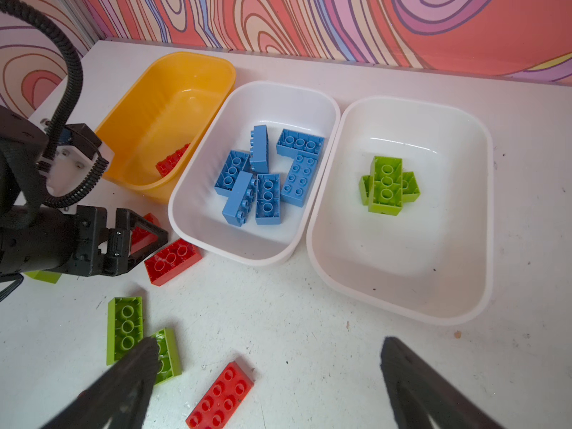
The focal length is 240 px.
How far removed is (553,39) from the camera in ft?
1.26

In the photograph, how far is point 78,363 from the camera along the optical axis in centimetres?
27.0

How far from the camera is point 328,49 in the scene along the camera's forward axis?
1.561ft

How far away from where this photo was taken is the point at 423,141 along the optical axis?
0.35 metres

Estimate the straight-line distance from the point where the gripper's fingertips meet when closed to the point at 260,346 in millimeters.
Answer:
197

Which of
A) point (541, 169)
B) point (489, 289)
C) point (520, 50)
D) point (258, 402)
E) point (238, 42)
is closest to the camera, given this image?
point (489, 289)

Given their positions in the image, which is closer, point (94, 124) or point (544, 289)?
point (544, 289)

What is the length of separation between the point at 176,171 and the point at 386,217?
0.27 m

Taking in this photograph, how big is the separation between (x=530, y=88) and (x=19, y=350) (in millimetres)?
794

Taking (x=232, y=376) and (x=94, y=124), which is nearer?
(x=232, y=376)

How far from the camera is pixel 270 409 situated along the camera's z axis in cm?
24.6

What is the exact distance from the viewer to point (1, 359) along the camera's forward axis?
275 millimetres

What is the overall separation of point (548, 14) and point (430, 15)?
144mm

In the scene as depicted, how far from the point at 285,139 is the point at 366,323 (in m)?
0.25

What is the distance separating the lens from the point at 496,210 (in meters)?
0.32

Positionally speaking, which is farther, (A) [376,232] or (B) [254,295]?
(A) [376,232]

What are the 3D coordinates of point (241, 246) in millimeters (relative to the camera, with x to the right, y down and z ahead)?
(-61, 39, 314)

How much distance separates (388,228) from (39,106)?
0.78 metres

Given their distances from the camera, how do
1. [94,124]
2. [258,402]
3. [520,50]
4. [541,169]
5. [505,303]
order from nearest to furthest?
[258,402], [505,303], [541,169], [520,50], [94,124]

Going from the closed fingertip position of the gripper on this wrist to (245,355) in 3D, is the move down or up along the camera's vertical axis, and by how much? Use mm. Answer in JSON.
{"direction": "down", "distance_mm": 98}

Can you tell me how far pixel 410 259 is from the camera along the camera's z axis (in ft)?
0.97

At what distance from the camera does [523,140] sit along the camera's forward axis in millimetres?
361

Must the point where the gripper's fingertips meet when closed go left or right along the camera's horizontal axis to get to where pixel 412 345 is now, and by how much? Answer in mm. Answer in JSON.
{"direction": "right", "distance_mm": 139}

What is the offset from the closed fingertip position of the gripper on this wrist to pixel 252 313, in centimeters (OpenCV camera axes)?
(-3.3, 6.0, 18.9)

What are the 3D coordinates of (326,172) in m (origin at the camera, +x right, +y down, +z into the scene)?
(0.044, -0.044, 0.277)

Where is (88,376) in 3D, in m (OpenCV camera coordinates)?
(-0.231, 0.177, 0.264)

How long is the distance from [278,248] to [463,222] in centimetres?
21.1
